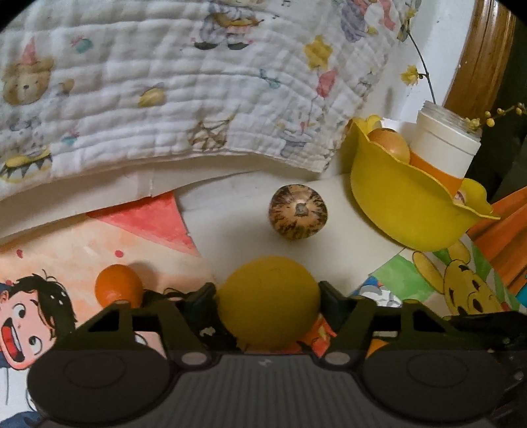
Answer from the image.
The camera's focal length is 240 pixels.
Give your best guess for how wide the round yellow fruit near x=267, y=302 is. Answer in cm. 5.7 cm
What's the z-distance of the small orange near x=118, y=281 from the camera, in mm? 126 mm
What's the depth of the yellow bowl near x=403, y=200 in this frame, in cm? 21.2 cm
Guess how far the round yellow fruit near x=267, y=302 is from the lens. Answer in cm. 12.5 cm
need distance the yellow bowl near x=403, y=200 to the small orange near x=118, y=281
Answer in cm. 24.8 cm
